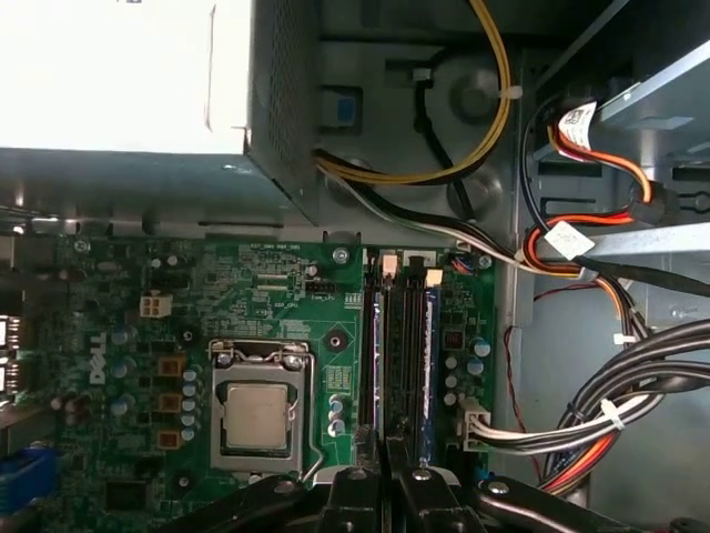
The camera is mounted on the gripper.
Query: In terms of distance to the camera, which is greater: point <635, 500> or point <256, 219>?
Result: point <635, 500>
Query: Along the optical axis, what's the offset from point <495, 440> to point <504, 370>?
Result: around 4.2 cm
Query: Please tell me the depth of point <658, 147> as seen from the camera.
Result: around 19.2 cm
Query: From where this photo was taken, how far away is point <561, 382>?
Result: around 23.8 cm
Query: Please give distance of point <561, 382> from point <88, 488>.
Result: around 25.5 cm
Query: Tell me the distance from the camera to point <88, 488>.
Result: around 22.3 cm
